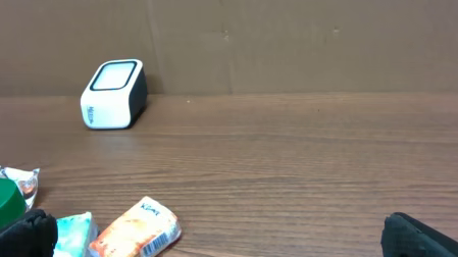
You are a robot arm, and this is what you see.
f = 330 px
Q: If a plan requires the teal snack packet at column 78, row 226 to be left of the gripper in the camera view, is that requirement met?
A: yes
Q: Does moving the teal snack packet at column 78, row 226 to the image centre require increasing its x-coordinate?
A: yes
